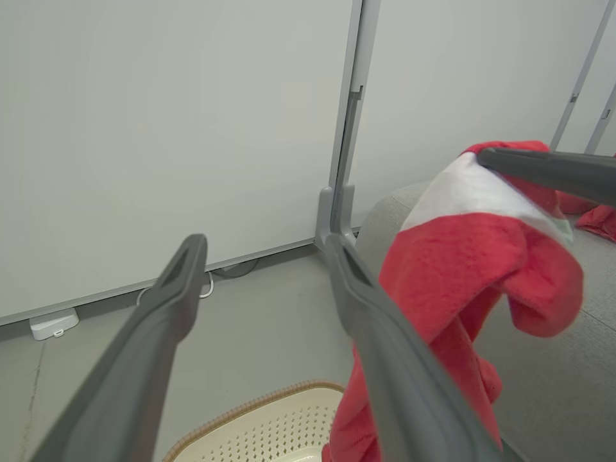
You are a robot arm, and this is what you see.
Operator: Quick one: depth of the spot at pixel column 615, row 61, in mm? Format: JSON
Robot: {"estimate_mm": 1140}
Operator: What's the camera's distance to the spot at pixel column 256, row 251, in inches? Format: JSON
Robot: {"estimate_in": 33.4}
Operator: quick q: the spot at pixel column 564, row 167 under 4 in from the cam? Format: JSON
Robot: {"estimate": false}
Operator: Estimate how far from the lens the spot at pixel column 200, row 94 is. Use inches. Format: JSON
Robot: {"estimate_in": 23.0}
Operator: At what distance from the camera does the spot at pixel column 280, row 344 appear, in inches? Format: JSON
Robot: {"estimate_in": 27.6}
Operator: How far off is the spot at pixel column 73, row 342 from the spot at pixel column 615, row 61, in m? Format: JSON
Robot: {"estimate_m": 1.888}
